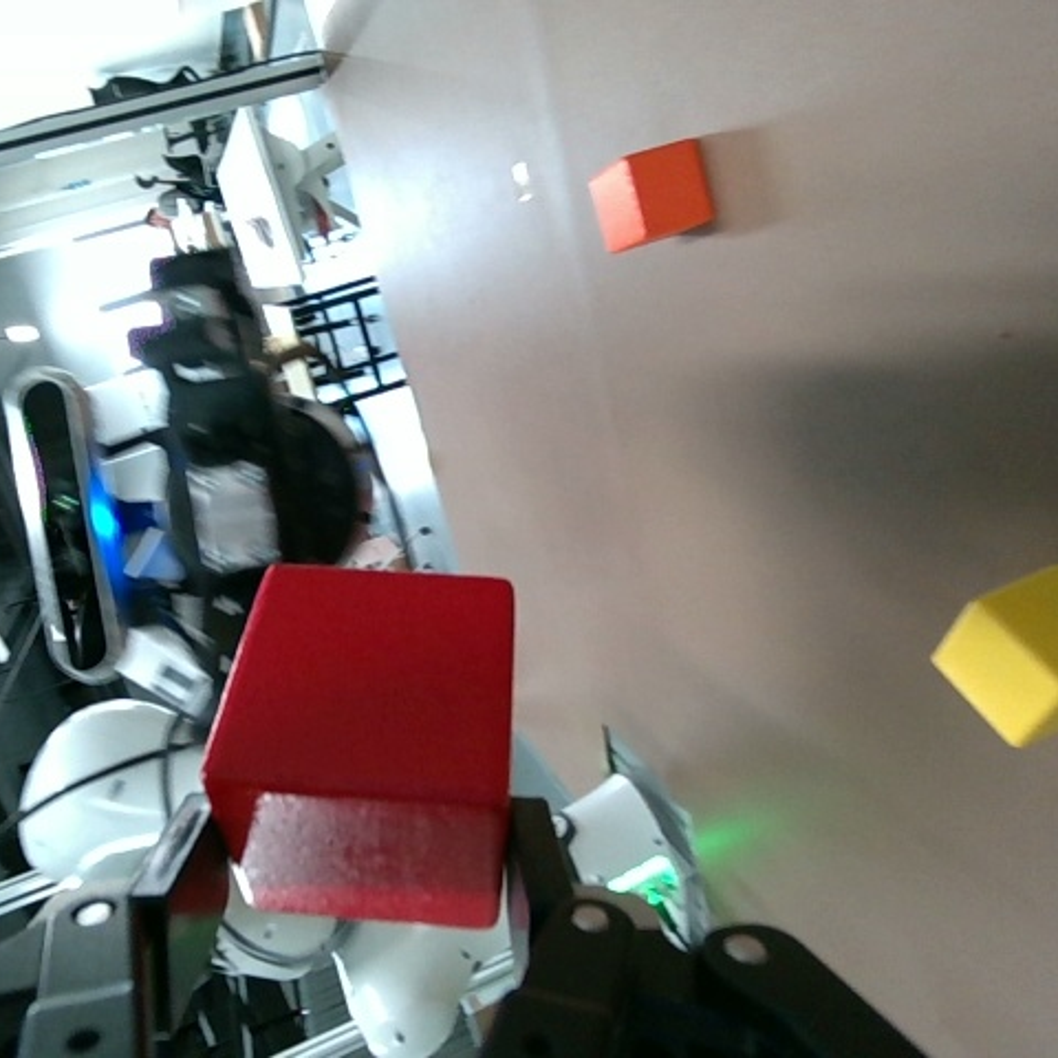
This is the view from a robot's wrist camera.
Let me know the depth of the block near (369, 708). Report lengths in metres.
0.146
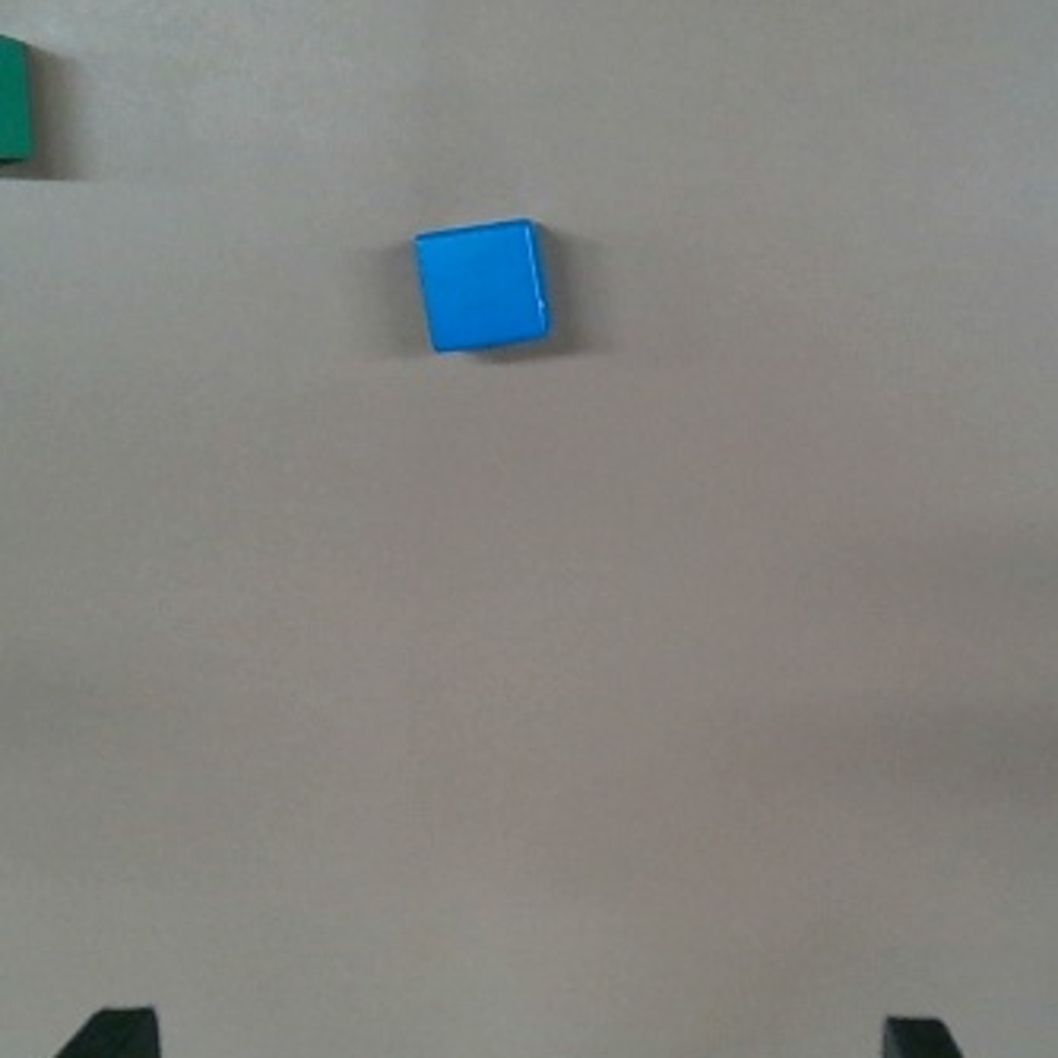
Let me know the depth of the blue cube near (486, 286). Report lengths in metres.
0.513
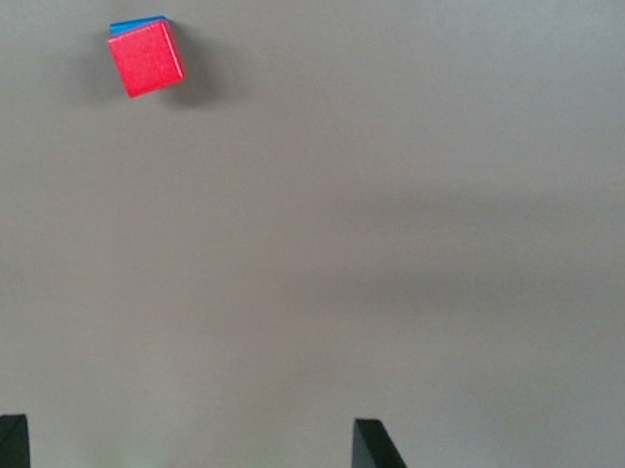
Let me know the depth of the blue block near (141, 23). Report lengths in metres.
0.477
